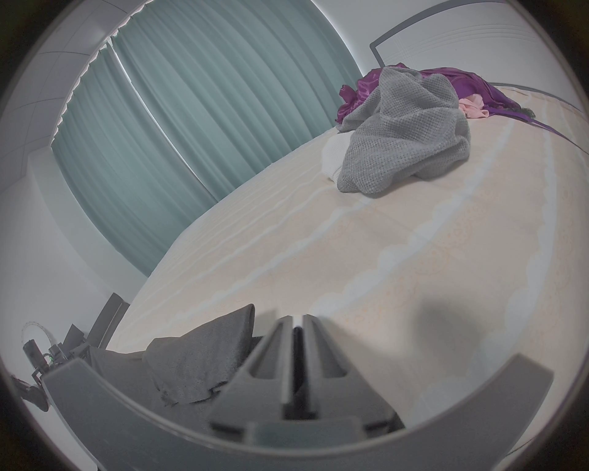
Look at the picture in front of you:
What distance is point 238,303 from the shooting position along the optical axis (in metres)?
0.14

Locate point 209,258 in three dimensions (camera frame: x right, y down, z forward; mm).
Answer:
(-160, 43, 276)

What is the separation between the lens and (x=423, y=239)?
0.09 m

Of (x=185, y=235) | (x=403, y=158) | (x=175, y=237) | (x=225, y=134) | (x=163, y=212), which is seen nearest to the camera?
(x=403, y=158)

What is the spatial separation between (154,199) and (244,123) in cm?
110.7

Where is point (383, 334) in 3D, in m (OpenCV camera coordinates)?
(0.044, 0.049, 0.065)

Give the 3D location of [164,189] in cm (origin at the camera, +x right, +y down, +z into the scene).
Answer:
(-119.7, -42.6, 117.8)

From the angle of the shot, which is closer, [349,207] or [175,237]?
[349,207]

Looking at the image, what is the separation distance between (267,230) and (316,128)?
130.1cm

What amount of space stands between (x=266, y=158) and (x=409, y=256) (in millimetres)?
1338

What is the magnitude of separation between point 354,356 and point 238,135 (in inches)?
55.67

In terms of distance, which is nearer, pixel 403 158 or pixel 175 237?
pixel 403 158

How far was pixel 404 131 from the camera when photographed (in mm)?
122

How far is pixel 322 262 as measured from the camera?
4.88 inches

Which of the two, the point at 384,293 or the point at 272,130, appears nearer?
the point at 384,293

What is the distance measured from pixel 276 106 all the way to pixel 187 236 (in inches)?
44.57

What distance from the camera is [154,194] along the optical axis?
3.877 feet

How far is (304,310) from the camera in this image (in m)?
0.10

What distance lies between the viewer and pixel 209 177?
1.22m

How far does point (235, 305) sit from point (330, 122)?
4.948 feet

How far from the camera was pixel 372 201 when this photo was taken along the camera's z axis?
0.15m

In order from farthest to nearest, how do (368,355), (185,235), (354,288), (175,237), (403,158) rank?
(175,237) → (185,235) → (403,158) → (354,288) → (368,355)

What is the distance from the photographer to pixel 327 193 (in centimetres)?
20.9
